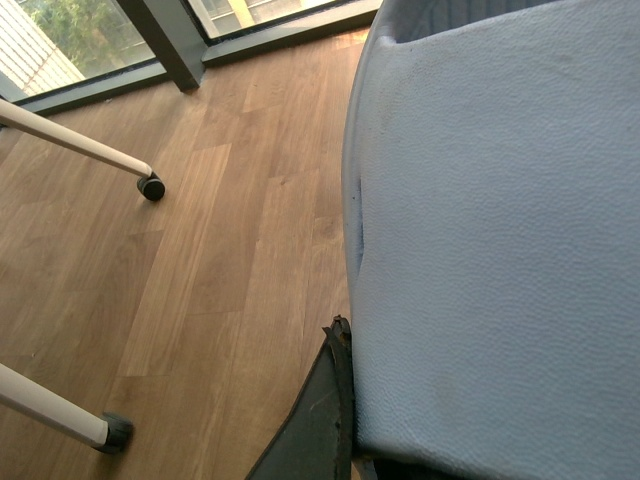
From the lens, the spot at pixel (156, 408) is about 24 inches away.
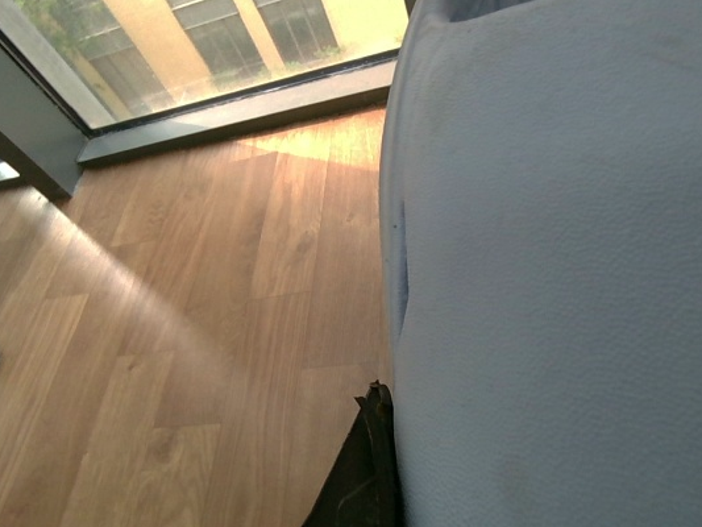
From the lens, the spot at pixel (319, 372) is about 26 inches away.
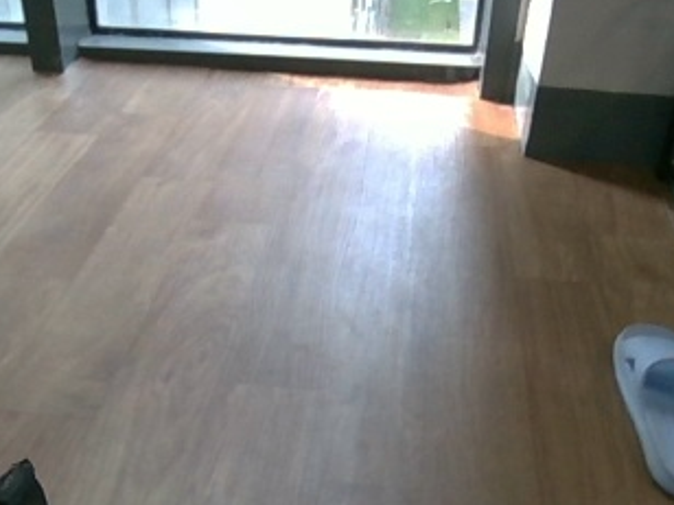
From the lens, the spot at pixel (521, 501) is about 30 inches away.
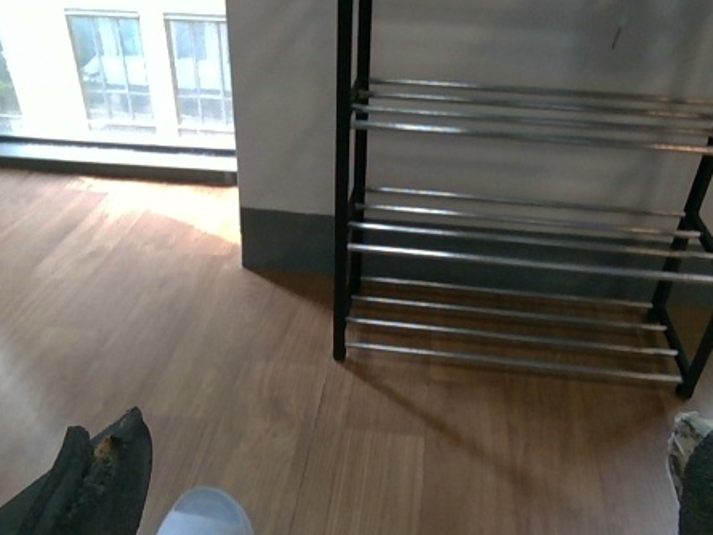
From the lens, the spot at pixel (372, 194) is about 40 inches away.
